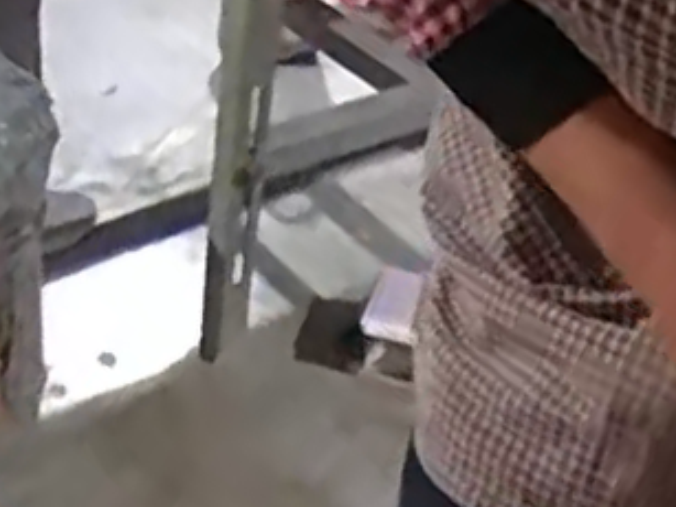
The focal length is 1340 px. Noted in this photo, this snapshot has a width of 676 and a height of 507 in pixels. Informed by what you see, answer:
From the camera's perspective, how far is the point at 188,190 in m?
1.670

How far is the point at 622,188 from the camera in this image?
43.3 centimetres

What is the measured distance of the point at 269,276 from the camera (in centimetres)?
148.1

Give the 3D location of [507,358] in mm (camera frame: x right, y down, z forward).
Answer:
(74, 46, 607)

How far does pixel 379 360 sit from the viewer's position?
57.80 inches

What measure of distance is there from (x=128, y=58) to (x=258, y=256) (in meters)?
0.543

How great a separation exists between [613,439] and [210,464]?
33.07 inches

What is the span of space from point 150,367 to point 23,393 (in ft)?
0.484

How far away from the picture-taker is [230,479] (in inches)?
52.77

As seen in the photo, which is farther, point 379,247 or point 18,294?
point 379,247

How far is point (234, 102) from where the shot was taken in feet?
4.150

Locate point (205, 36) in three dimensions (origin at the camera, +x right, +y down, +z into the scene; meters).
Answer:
(-0.199, -0.327, 2.005)

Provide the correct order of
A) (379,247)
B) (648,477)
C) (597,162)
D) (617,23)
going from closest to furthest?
(617,23), (597,162), (648,477), (379,247)

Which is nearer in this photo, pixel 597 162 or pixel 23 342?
pixel 597 162

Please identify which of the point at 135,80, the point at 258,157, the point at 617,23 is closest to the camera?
the point at 617,23

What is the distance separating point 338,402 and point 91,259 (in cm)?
33.8

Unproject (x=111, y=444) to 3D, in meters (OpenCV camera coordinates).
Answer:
(-0.231, 0.194, 1.357)

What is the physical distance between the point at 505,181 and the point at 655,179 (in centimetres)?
16.7

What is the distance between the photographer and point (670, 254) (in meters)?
0.428

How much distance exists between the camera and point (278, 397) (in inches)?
55.74

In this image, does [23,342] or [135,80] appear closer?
[23,342]

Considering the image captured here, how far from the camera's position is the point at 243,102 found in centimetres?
127.2

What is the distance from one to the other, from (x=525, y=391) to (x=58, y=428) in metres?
0.871
